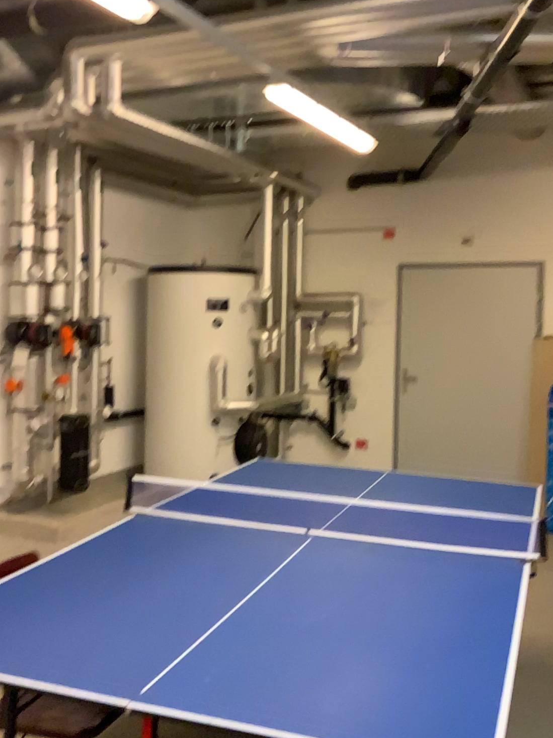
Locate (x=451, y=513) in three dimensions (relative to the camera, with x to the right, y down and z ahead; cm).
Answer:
(62, 51, 288)

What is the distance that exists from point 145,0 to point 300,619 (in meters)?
2.39

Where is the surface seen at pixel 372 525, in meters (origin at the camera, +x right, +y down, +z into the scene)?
(0.35, 0.56, 2.96)

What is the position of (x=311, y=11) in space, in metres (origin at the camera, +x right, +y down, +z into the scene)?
(0.17, -1.74, 3.85)

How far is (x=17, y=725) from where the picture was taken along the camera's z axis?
2.64m

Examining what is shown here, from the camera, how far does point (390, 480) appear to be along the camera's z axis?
10.1ft

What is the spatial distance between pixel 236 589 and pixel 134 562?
0.41 m

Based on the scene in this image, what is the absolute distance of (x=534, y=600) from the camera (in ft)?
15.0

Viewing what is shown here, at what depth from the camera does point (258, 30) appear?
385 cm

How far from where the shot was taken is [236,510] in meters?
3.11

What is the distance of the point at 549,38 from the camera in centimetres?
410

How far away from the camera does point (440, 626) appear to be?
2.17 meters

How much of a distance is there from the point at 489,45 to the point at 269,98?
1177 mm

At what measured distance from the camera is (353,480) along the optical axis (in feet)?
10.2

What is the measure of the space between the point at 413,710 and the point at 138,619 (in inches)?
32.2

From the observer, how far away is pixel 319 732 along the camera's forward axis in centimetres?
162
